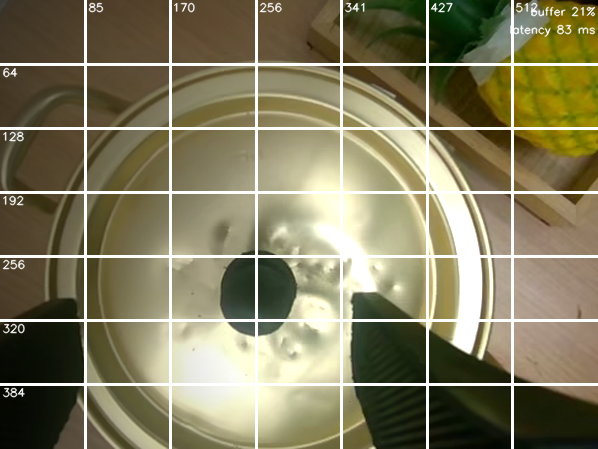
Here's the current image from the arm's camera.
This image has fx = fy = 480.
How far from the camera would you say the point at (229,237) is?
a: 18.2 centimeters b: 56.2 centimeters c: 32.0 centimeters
a
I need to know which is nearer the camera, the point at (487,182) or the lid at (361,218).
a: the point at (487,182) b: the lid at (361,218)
b
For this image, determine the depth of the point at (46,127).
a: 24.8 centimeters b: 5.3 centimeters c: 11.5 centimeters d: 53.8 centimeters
a
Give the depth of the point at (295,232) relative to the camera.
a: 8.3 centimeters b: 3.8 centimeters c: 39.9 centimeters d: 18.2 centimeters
d
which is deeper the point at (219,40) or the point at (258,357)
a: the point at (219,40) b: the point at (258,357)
a
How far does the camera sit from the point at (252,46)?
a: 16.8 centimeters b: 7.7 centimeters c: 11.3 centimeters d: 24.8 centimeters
d
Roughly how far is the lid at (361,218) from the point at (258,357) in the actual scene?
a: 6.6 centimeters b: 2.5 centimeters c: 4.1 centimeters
a
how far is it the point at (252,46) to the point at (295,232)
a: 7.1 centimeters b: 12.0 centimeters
b
